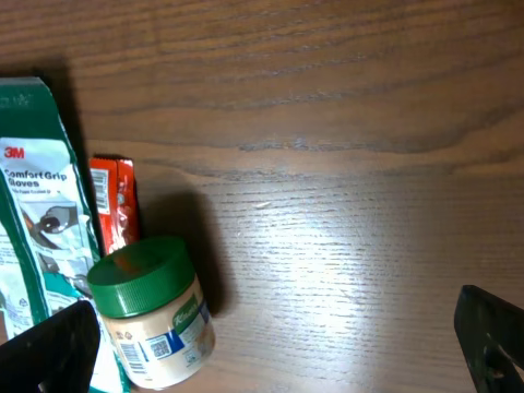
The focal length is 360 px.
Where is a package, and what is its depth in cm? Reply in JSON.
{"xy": [10, 153], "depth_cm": 25.8}
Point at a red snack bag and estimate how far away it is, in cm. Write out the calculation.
Pixel: (111, 170)
Endpoints: (97, 206), (136, 200)
Size in the image = sqrt((136 - 97)**2 + (206 - 200)**2) = 39 px
Real size ~ 3.0 cm
Depth = focal length * real size / size in the image = 360 * 3.0 / 39 = 27.7 cm
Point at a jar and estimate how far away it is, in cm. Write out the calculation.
Pixel: (143, 280)
Endpoints: (108, 330), (202, 296)
Size in the image = sqrt((202 - 108)**2 + (330 - 296)**2) = 100 px
Real size ~ 6.1 cm
Depth = focal length * real size / size in the image = 360 * 6.1 / 100 = 22.0 cm
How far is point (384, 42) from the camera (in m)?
0.182
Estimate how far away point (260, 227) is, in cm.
24.1
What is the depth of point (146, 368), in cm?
22.4
